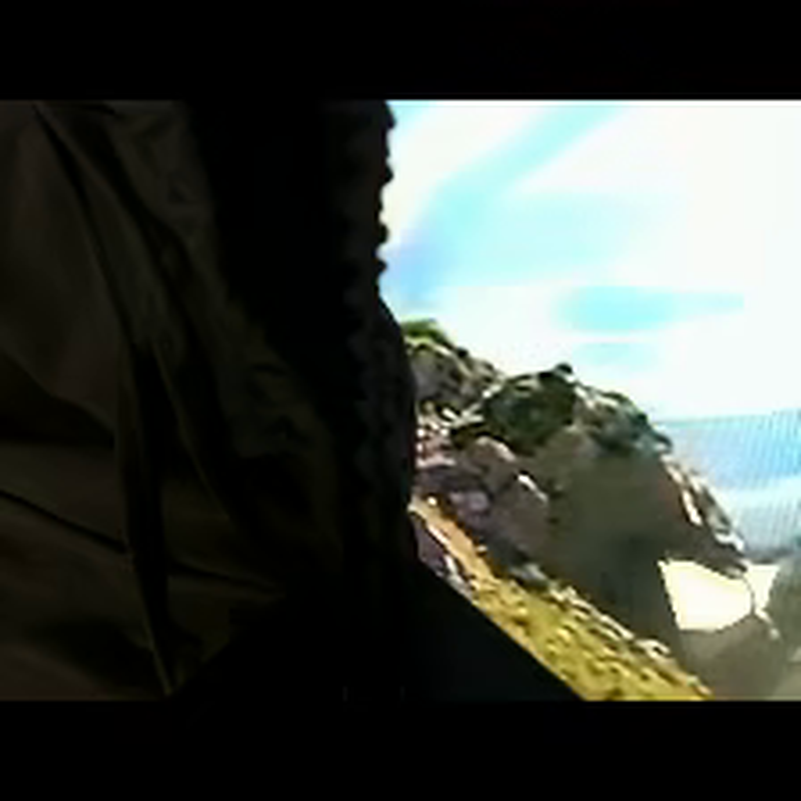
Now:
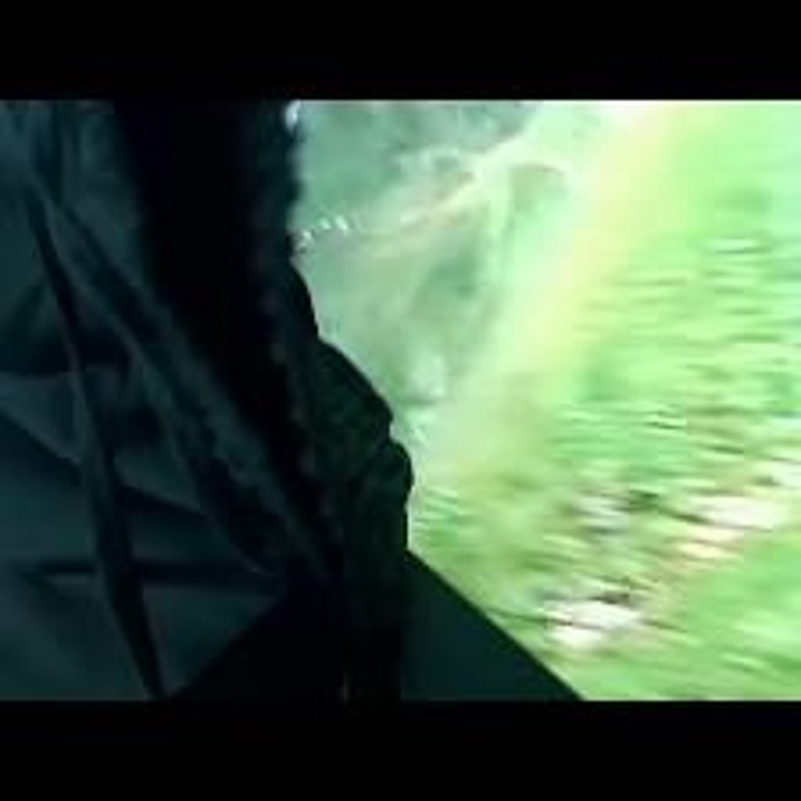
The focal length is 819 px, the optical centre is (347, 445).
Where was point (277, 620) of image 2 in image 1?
on the gripper
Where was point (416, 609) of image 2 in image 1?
on the gripper
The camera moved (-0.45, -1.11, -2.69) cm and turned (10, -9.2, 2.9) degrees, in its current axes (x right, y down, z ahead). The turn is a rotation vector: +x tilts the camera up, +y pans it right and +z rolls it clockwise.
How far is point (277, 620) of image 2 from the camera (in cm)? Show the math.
In image 1: it moves with the camera, so can't triangulate
Depth ≈ 12.5 cm
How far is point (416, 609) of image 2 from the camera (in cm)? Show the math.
In image 1: it moves with the camera, so can't triangulate
Depth ≈ 13.0 cm
